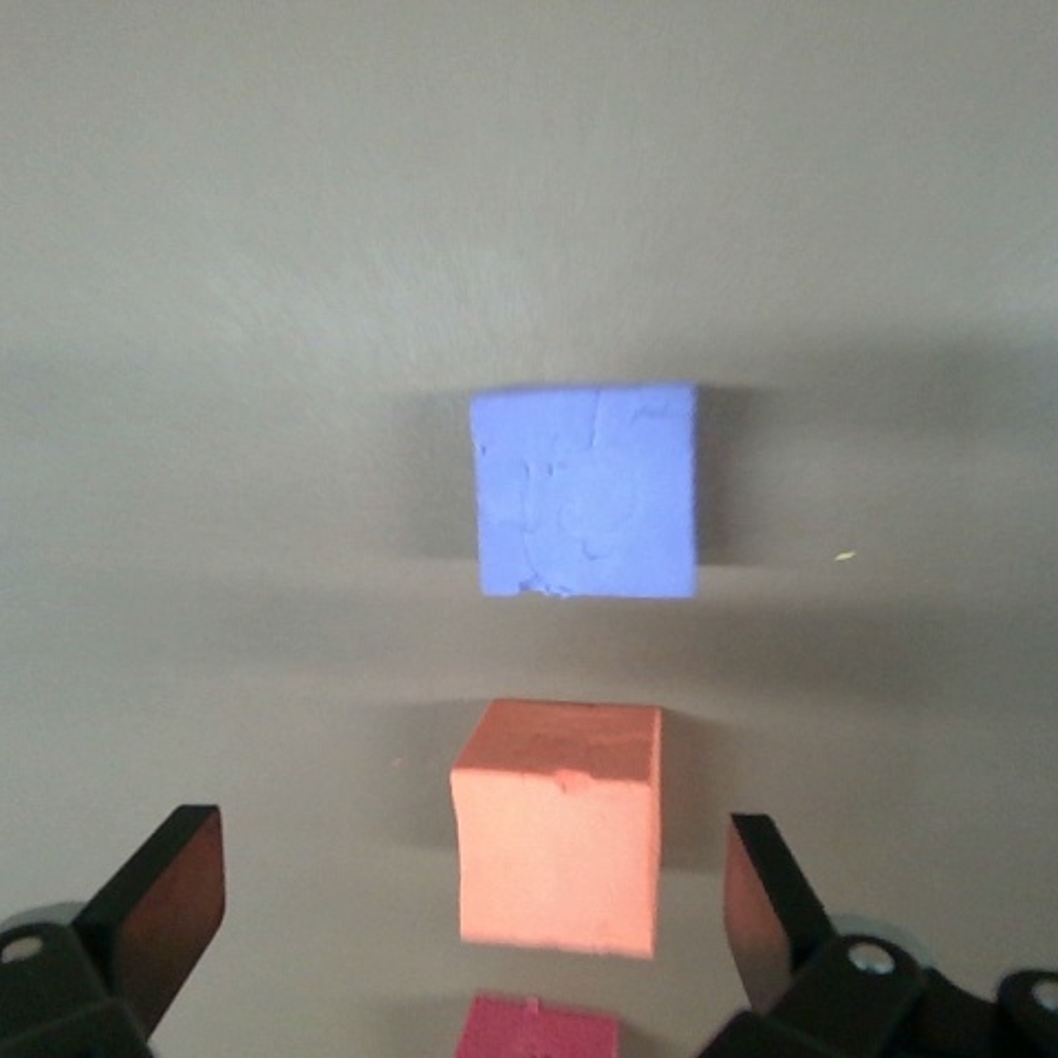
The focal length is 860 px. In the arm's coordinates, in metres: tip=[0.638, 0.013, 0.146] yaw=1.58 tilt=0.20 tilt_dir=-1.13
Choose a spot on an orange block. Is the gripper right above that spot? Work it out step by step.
Orange block: at (554, 781)
Spot straight below the gripper: (574, 640)
Gap right in the image ≈ 0.001 m
Gap up in the image ≈ -0.027 m
Image right, in the arm's axes = (cos(yaw), sin(yaw)) = (cos(1.58), sin(1.58)) = (-0.009, 1.000)
Image up, in the arm's axes = (-sin(yaw), cos(yaw)) = (-1.000, -0.009)
Move = gap right × image right + gap up × image up = 0.001 × (-0.009, 1.000) + (-0.027) × (-1.000, -0.009) = (0.027, 0.001) m
Goal = tip + move = (0.638, 0.013) + (0.027, 0.001) = (0.665, 0.014) m
Length of the move = √(0.027² + 0.001²) = 0.027 m
Lined up (within 0.02 m)? 0.027 ≥ 0.02, so no
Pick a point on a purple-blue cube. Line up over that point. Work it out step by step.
Purple-blue cube: at (583, 468)
Spot straight below the gripper: (574, 640)
Gap right in the image ≈ 0.012 m
Gap up in the image ≈ 0.068 m
Image right, in the arm's axes = (cos(yaw), sin(yaw)) = (cos(1.58), sin(1.58)) = (-0.009, 1.000)
Image up, in the arm's axes = (-sin(yaw), cos(yaw)) = (-1.000, -0.009)
Move = gap right × image right + gap up × image up = 0.012 × (-0.009, 1.000) + 0.068 × (-1.000, -0.009) = (-0.068, 0.011) m
Goal = tip + move = (0.638, 0.013) + (-0.068, 0.011) = (0.570, 0.024) m
Length of the move = √((-0.068)² + 0.011²) = 0.069 m
Lined up already (within 0.02 m)? 0.069 ≥ 0.02, so no
